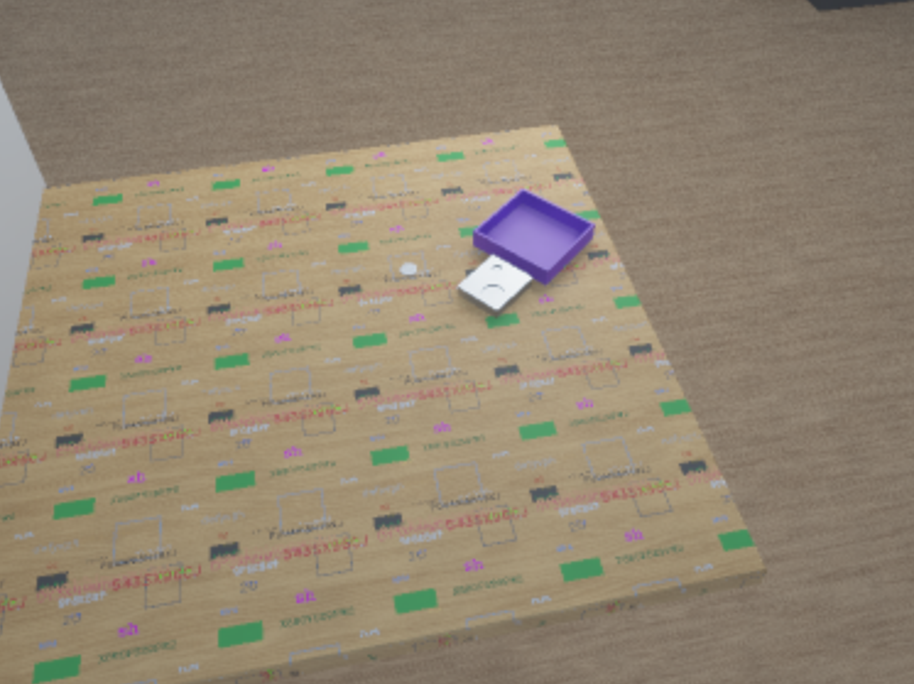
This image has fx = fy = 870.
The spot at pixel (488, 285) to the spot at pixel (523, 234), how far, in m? About 0.111 m
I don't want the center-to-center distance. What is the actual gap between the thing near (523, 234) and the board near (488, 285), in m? About 0.011 m
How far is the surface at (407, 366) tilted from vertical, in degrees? About 90°
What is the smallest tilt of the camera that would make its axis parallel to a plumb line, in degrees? About 40°
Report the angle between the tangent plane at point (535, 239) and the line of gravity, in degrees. About 90°
